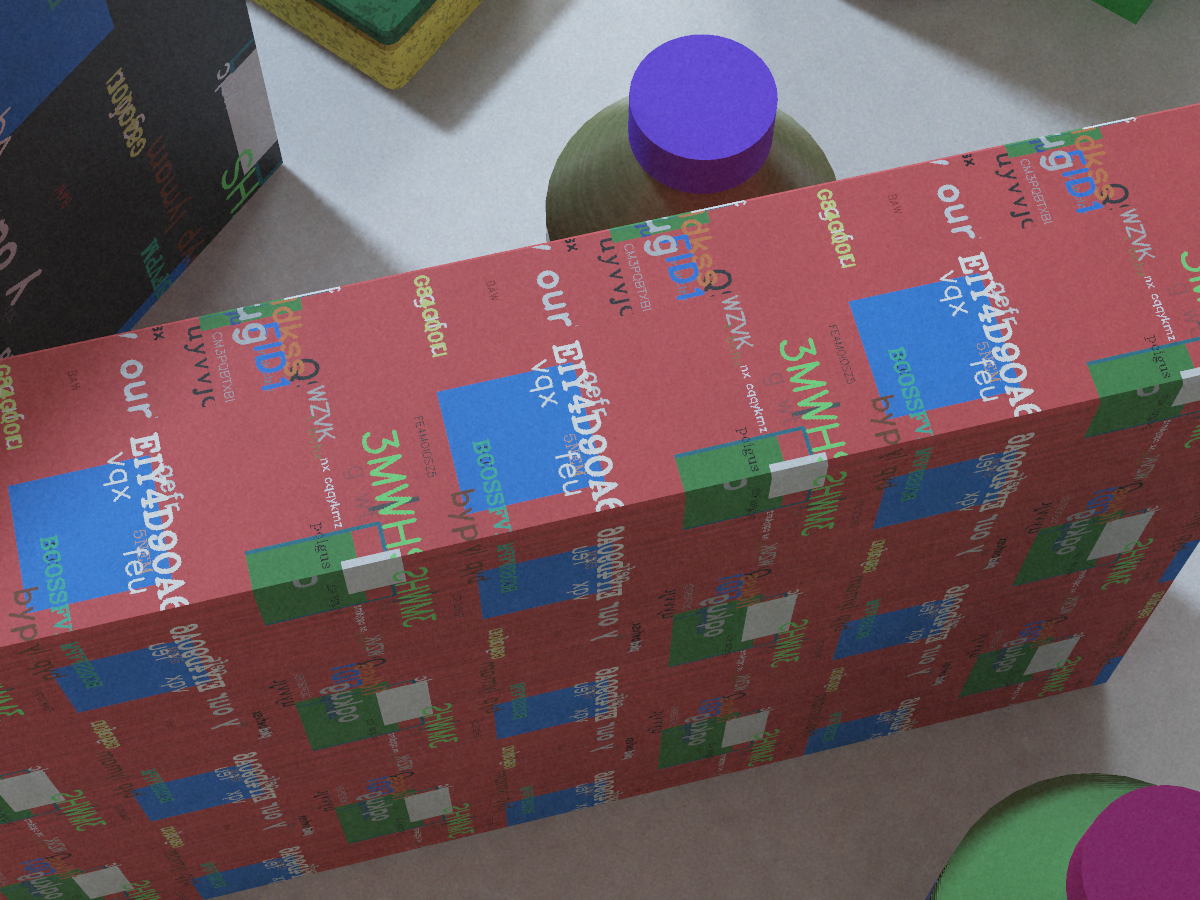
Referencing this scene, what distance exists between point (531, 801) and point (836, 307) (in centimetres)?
17.9

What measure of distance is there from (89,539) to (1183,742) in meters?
0.29

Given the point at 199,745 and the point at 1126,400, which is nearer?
the point at 1126,400

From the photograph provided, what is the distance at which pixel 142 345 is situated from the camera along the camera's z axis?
1.277 ft

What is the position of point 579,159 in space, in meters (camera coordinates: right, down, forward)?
(-0.004, -0.063, 0.487)

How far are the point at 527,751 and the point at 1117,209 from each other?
176 millimetres

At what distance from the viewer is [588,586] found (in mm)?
406

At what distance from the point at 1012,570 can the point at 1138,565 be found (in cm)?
3.5

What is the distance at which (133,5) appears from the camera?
19.90 inches

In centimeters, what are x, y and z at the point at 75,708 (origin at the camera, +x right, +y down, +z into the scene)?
(-9.3, 4.6, 39.8)

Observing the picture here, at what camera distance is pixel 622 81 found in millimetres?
628

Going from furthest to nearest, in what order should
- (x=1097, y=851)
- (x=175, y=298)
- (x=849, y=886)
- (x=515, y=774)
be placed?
(x=175, y=298) → (x=849, y=886) → (x=515, y=774) → (x=1097, y=851)

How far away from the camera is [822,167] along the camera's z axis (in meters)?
0.49

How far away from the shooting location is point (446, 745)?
47.0cm

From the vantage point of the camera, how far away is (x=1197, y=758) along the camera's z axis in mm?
548

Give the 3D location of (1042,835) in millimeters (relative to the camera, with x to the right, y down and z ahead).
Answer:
(79, 69, 401)

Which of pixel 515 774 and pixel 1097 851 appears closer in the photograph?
pixel 1097 851

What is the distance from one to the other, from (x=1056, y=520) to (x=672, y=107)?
0.11m

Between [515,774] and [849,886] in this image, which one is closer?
[515,774]

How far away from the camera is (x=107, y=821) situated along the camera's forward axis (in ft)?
1.51

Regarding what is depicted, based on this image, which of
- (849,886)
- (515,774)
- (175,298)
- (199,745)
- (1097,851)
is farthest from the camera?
(175,298)

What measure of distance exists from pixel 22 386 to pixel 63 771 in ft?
0.27

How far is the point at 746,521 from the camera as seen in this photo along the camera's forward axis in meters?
0.40
